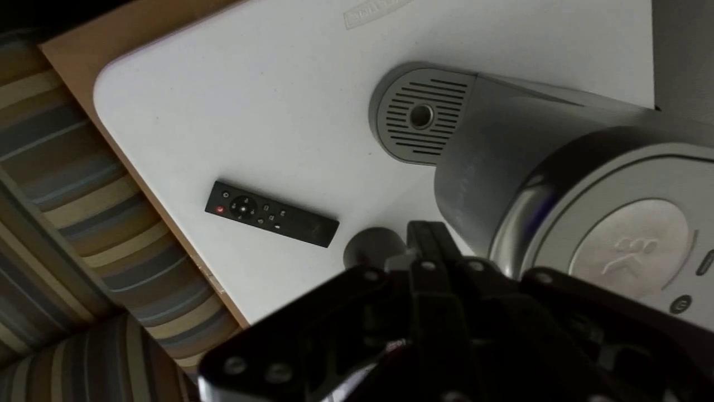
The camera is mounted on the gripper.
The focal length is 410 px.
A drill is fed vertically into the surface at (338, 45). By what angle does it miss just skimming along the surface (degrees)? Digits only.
90

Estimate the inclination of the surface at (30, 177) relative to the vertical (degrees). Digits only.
73

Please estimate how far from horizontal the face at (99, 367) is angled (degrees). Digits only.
58

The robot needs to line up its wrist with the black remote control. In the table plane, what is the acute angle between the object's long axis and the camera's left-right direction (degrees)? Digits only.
26

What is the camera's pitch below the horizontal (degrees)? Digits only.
62

